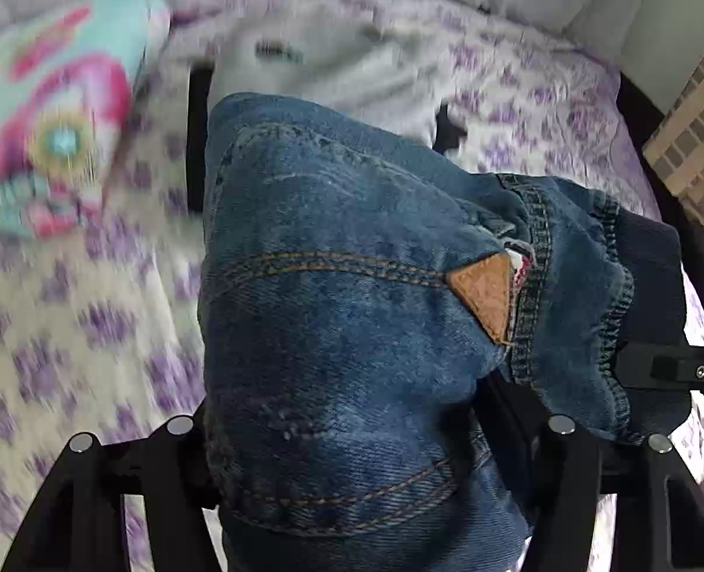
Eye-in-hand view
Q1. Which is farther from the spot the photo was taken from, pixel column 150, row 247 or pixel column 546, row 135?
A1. pixel column 546, row 135

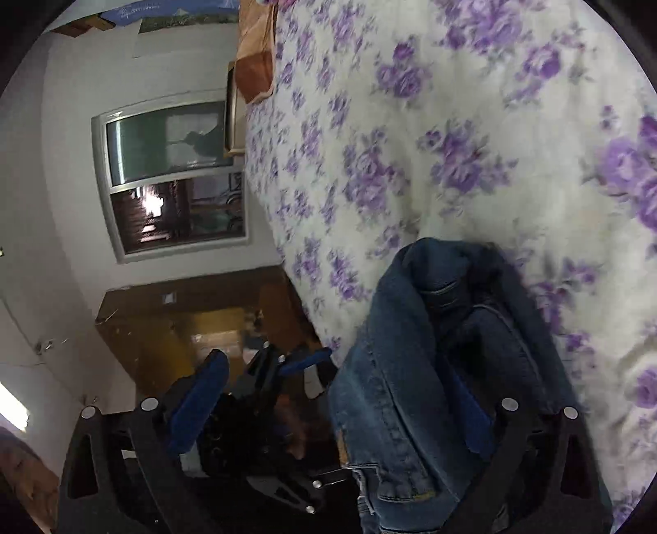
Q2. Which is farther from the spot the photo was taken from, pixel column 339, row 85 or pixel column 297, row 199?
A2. pixel column 297, row 199

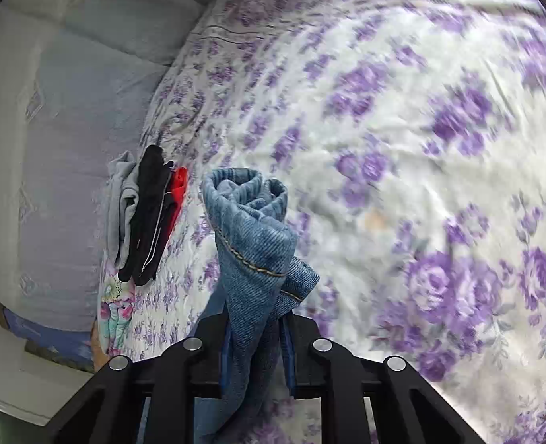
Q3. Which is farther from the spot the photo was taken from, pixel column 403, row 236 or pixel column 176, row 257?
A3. pixel column 176, row 257

